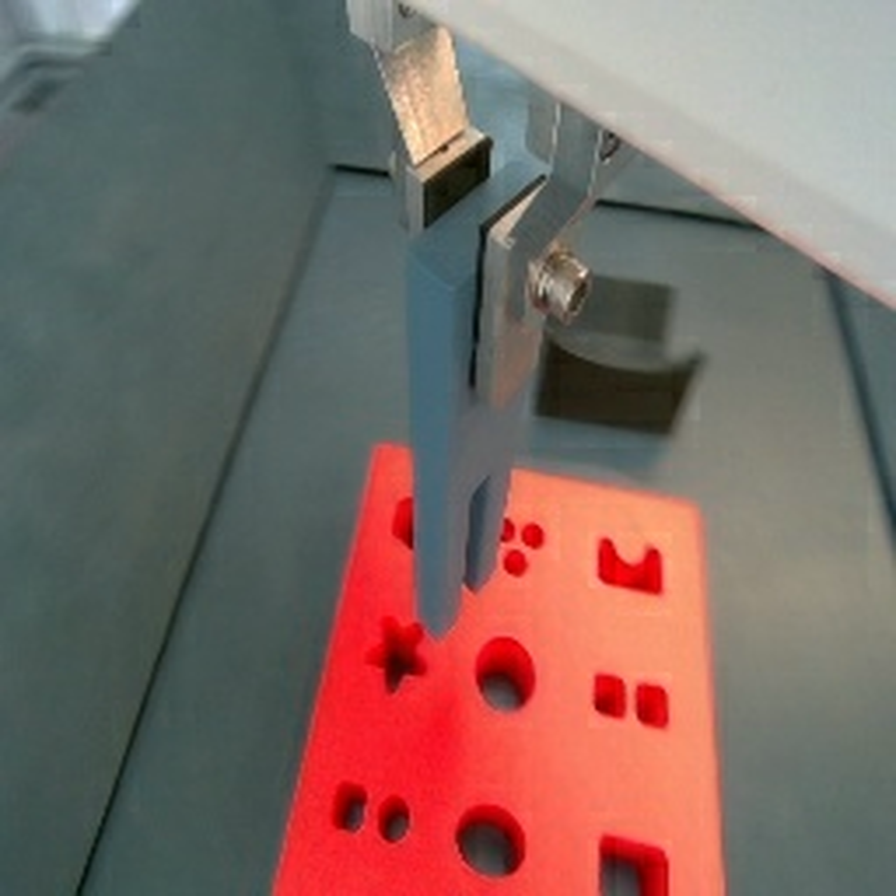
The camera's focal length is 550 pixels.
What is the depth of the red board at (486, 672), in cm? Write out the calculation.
Actual span ≈ 23.0 cm
Endpoints: (327, 672), (708, 672)
Apparent span = 708 - 327 = 381 px
Depth = focal length × actual span / apparent span = 550 × 23.0 / 381 = 33.2 cm
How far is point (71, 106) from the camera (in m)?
0.390
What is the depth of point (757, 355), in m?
0.506
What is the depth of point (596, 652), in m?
0.335
